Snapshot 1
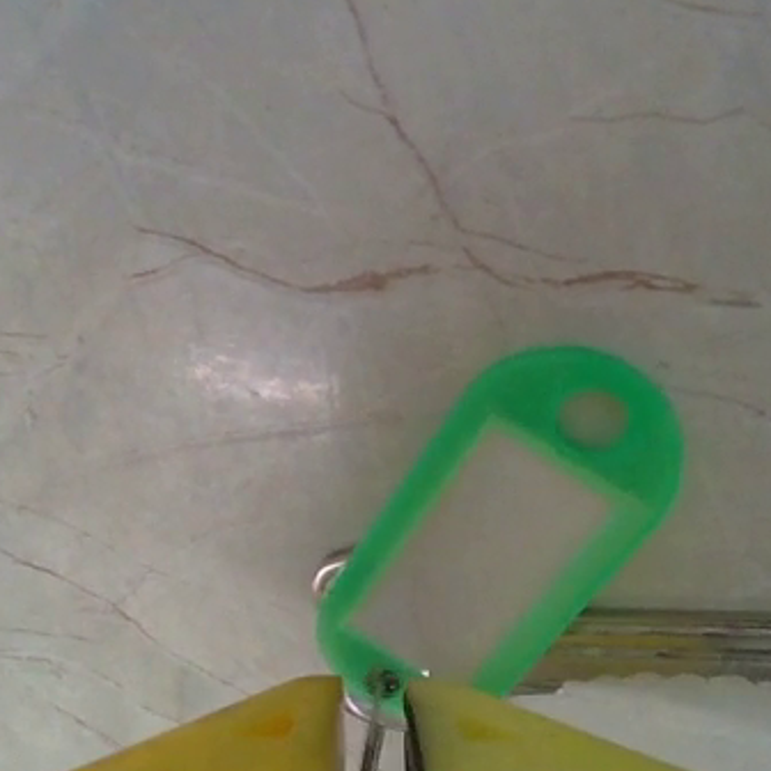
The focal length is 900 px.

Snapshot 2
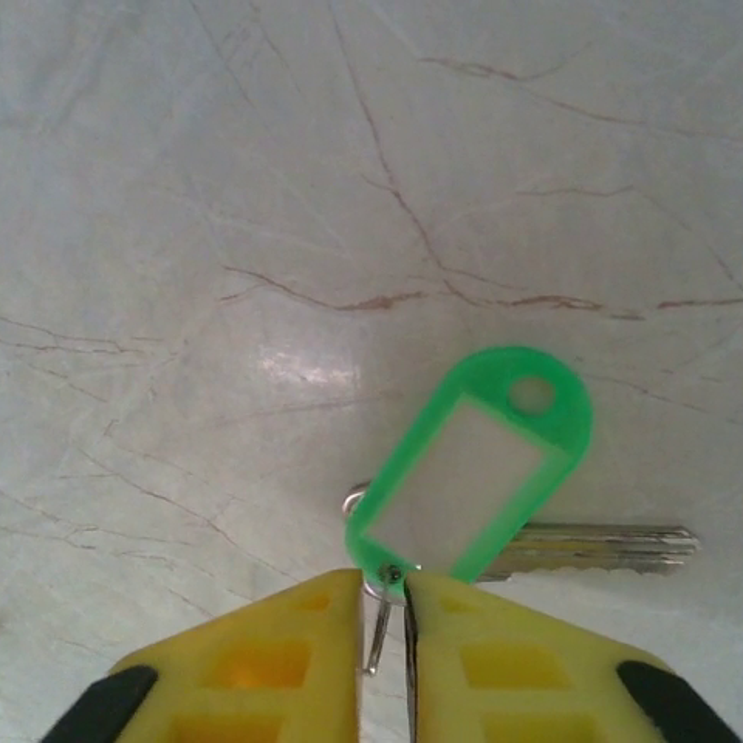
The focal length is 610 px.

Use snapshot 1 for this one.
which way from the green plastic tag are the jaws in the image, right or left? Left
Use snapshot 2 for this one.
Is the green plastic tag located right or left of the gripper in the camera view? Right
